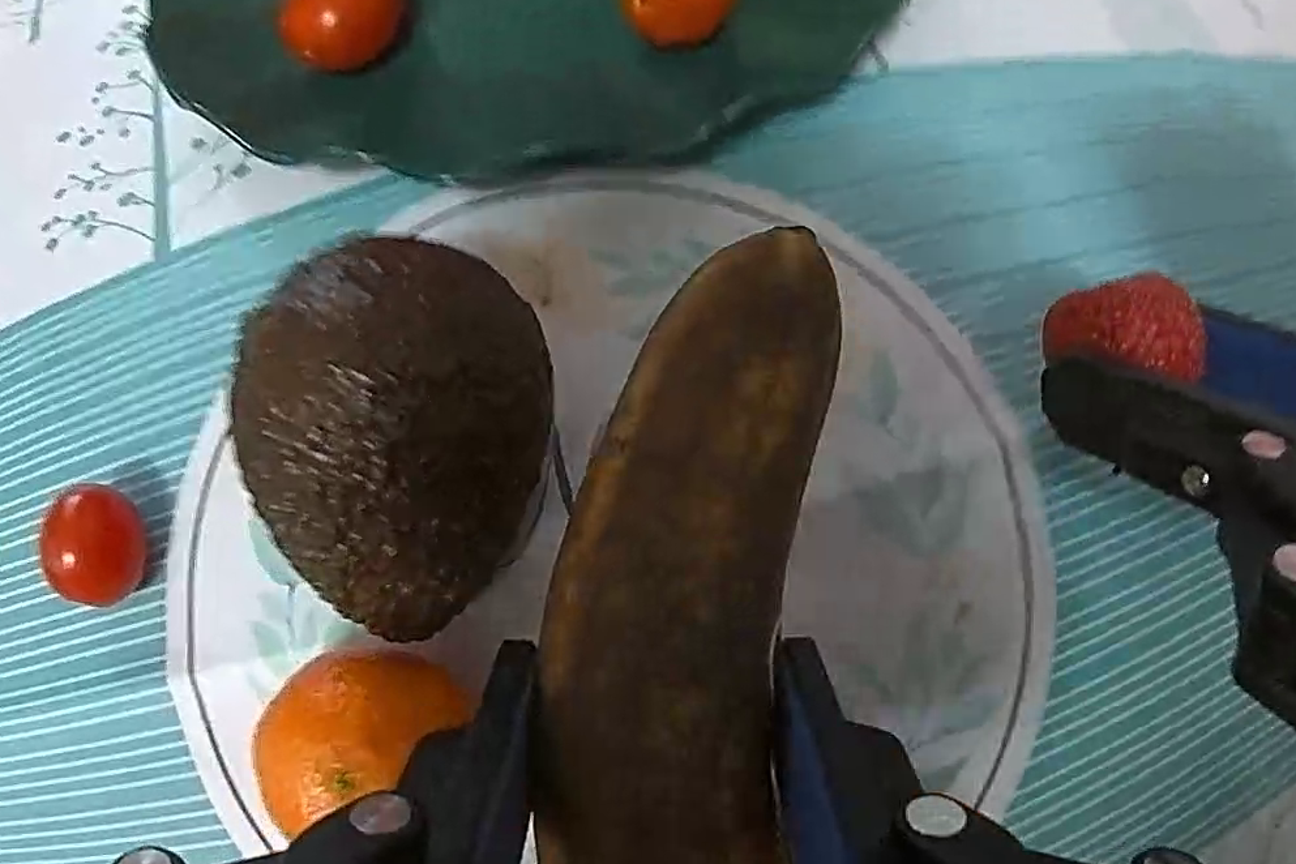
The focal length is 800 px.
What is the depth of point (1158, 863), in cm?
6.4
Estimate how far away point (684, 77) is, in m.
0.19
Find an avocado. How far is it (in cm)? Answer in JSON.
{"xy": [389, 435], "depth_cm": 12.2}
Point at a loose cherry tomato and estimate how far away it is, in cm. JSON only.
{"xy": [92, 546], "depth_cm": 14.4}
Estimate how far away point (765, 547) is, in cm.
10.9
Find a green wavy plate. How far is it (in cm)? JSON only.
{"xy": [520, 102], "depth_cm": 18.7}
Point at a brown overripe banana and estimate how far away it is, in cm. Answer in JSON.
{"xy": [689, 624], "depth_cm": 10.1}
